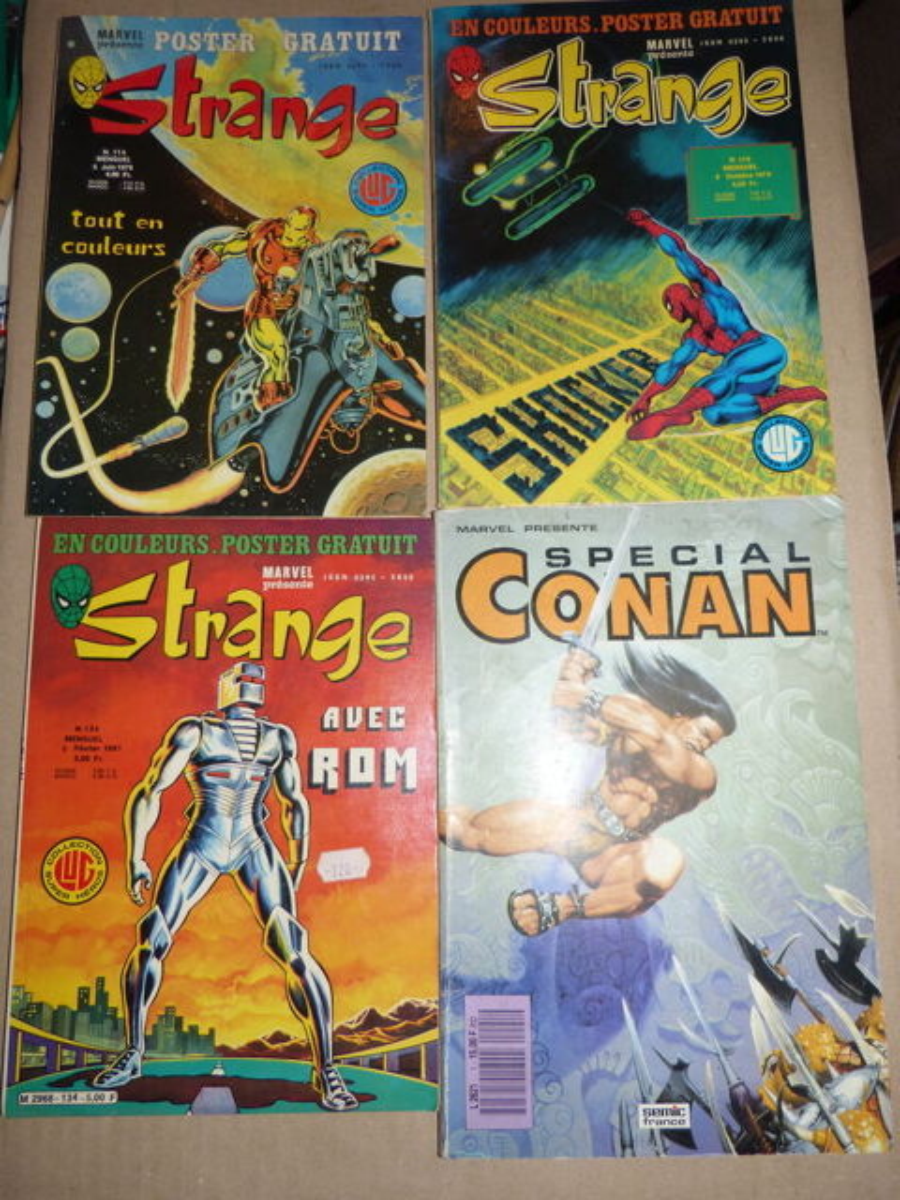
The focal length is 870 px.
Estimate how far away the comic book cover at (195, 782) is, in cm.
37.8
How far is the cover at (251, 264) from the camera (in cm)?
41.2
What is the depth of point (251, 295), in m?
0.41
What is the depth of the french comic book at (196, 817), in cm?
37.8
